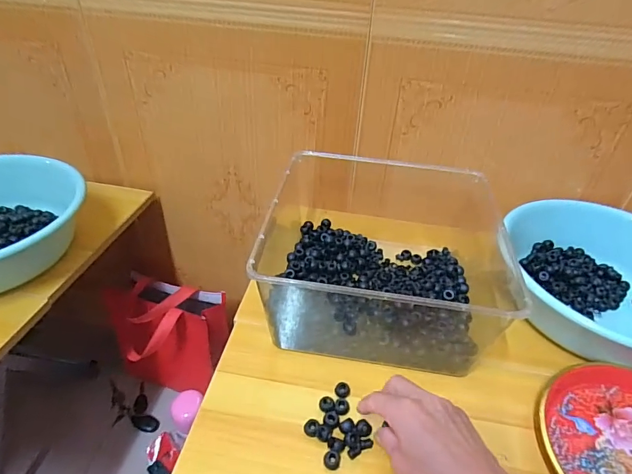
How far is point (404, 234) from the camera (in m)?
0.536
